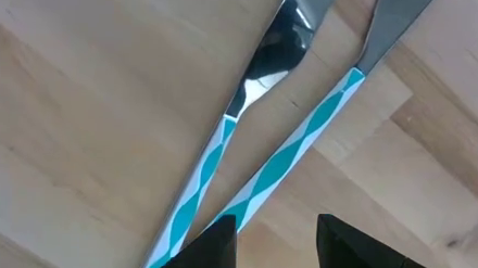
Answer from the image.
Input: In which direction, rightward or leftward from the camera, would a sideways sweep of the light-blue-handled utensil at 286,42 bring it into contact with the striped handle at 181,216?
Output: leftward
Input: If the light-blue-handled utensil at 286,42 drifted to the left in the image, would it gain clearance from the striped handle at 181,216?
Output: no
